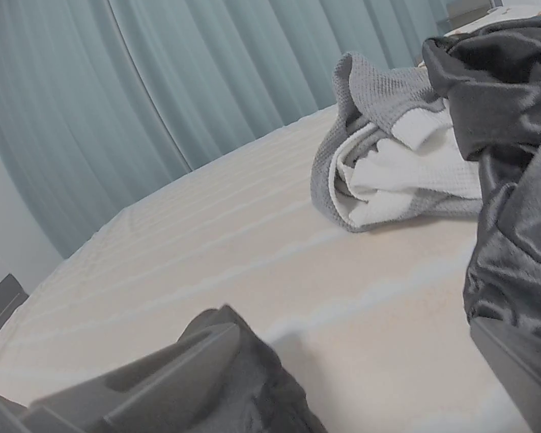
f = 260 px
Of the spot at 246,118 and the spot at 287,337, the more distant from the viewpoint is the spot at 246,118.
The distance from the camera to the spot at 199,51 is 1.2 m.
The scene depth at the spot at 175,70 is 1.3 m.
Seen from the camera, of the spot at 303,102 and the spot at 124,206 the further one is the spot at 124,206.
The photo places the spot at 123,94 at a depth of 1.4 m.
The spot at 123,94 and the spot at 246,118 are 0.7 m apart.
